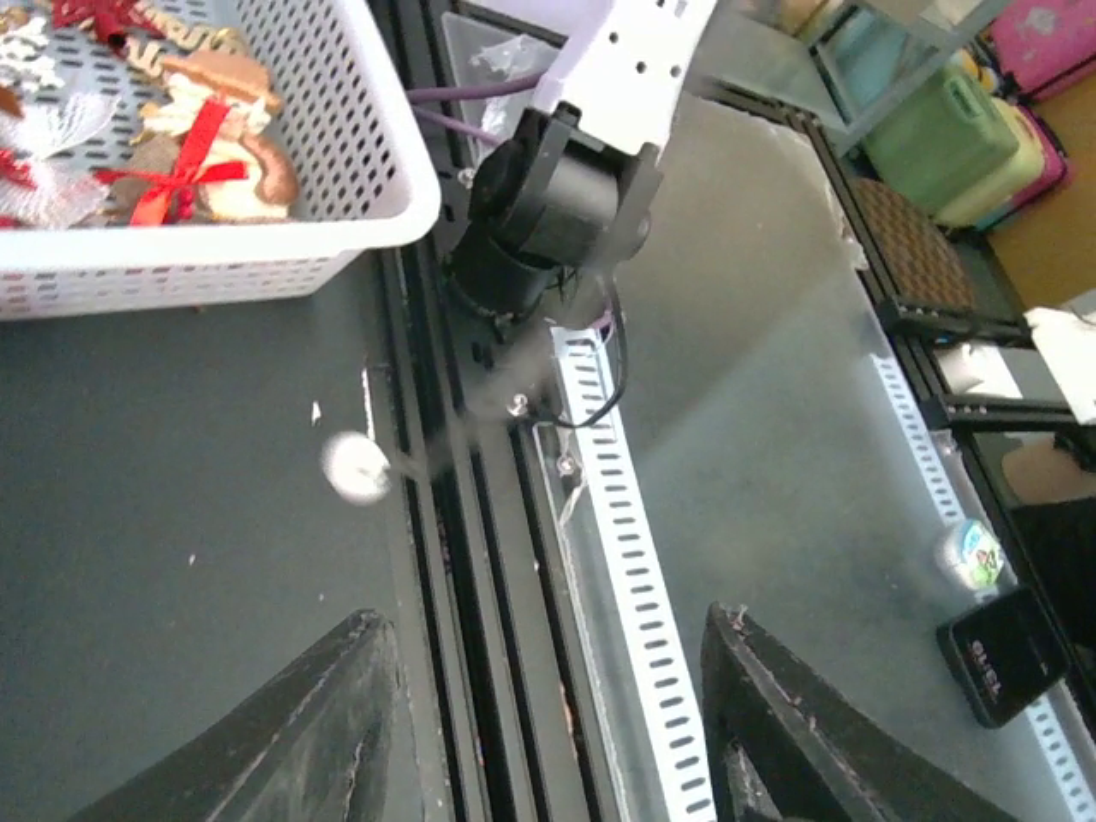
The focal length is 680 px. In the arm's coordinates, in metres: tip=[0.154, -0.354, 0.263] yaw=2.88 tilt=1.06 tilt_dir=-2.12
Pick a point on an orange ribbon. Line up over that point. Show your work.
Orange ribbon: pixel (189, 175)
Spot straight below the gripper: (293, 760)
Gap right in the picture ≈ -0.114 m
Gap up in the picture ≈ 0.266 m
Picture right, in the arm's axes = (cos(yaw), sin(yaw)) = (cos(2.88), sin(2.88)) = (-0.966, 0.259)
Picture up, in the arm's axes = (-sin(yaw), cos(yaw)) = (-0.259, -0.966)
Move = gap right × picture right + gap up × picture up = -0.114 × (-0.966, 0.259) + 0.266 × (-0.259, -0.966) = (0.041, -0.286) m
New position = tip + move = (0.154, -0.354) + (0.041, -0.286) = (0.195, -0.640) m
Length of the move = √(0.041² + (-0.286)²) = 0.289 m
Lined up before moving (within 0.02 m)? 0.289 ≥ 0.02, so no
